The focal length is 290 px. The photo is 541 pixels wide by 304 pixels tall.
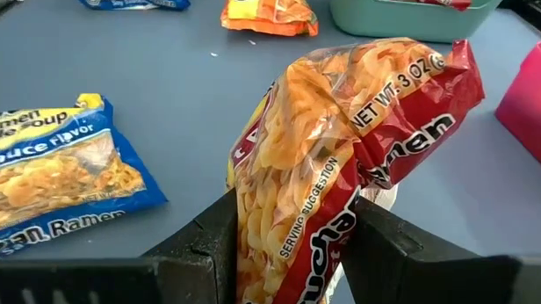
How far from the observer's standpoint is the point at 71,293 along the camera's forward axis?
3.5 centimetres

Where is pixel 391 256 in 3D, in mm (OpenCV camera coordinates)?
(27, 23, 65)

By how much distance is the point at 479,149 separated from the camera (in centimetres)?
24.4

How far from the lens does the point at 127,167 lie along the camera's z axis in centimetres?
17.6

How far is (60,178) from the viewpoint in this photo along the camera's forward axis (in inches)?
6.12

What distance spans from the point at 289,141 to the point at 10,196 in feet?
0.505

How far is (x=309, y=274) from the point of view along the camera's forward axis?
0.073 m

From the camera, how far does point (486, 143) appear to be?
0.822 feet

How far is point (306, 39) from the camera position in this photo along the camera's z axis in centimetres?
34.8

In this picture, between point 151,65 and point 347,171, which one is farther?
point 151,65

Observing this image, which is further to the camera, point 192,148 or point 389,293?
point 192,148

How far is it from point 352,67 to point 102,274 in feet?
0.245

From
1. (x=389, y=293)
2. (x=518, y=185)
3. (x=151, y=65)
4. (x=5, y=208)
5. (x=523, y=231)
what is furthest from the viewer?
(x=151, y=65)

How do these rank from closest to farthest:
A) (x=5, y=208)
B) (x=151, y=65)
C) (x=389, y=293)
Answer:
(x=389, y=293) → (x=5, y=208) → (x=151, y=65)

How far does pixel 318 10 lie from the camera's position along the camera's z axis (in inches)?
16.25

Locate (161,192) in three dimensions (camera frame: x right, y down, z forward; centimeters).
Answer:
(-6.9, 2.6, 18.0)

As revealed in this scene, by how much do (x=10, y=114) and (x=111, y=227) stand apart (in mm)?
101

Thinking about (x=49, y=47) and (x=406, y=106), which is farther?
(x=49, y=47)

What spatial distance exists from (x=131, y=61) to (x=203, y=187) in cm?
17.4

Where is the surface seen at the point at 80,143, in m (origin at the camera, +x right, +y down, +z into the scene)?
(-0.116, -0.005, 0.173)

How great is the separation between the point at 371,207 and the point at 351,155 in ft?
0.070

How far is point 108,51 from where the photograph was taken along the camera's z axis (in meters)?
0.294

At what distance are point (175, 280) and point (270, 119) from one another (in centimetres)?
5.7
